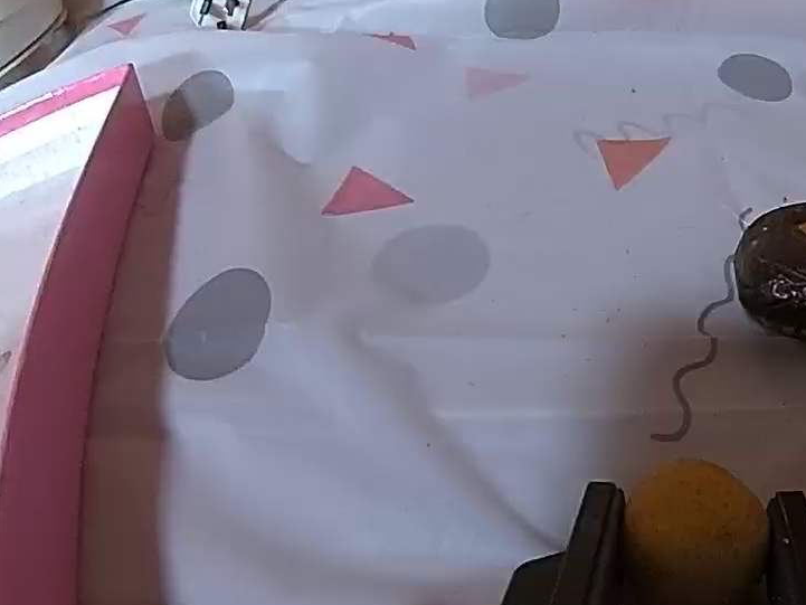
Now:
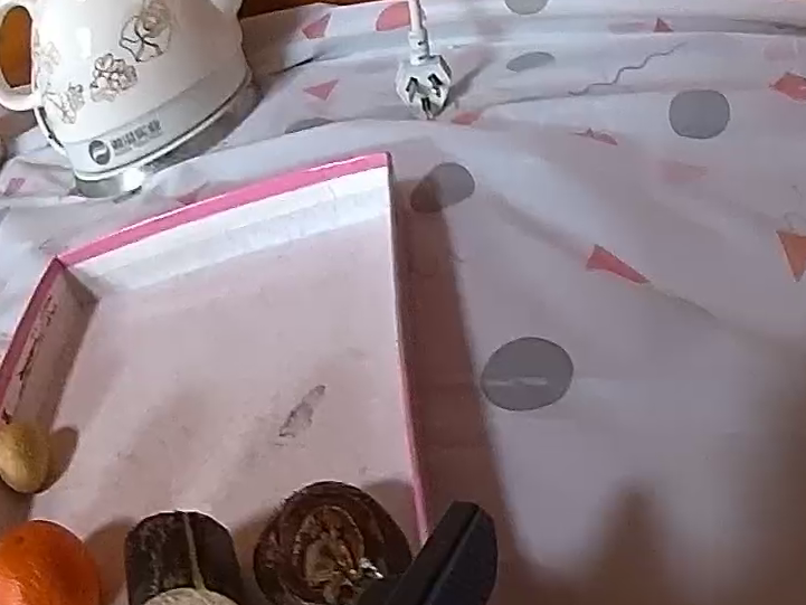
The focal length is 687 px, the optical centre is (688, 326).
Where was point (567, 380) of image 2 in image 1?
[259, 334]
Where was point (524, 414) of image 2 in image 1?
[204, 385]
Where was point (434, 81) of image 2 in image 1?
[230, 0]
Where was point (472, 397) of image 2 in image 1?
[154, 362]
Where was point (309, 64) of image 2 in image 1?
[127, 2]
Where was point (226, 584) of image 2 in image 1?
out of view
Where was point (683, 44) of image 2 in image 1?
out of view
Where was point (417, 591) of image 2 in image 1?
on the gripper
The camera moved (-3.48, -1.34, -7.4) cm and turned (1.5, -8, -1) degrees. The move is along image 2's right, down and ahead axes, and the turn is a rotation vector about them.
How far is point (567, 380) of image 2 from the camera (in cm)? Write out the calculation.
Match in image 1: (259, 334)
Lens distortion: too large to triangulate
Depth ≈ 21.8 cm
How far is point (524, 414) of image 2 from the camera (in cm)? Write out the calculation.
Match in image 1: (204, 385)
Lens distortion: too large to triangulate
Depth ≈ 20.7 cm
